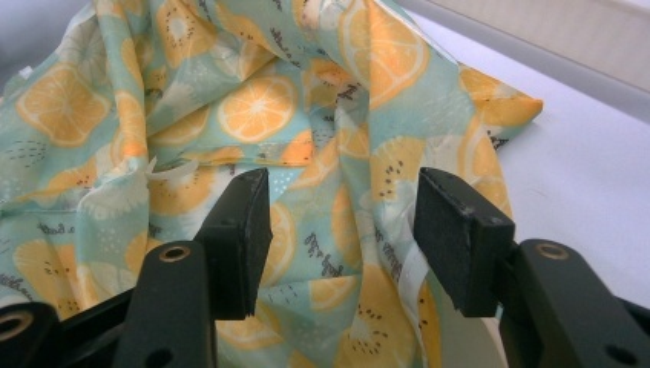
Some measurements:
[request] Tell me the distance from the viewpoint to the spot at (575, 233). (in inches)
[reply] Estimated at 5.1 inches.
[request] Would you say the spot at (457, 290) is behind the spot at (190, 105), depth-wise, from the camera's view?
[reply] no
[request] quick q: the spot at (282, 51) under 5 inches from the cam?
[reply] no
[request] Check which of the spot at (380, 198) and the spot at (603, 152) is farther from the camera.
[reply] It would be the spot at (603, 152).
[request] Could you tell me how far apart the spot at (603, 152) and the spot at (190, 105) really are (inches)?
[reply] That's roughly 8.2 inches.
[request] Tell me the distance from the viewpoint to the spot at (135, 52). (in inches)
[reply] Maybe 7.7 inches.
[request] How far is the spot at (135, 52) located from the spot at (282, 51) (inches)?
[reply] Looks like 3.6 inches.
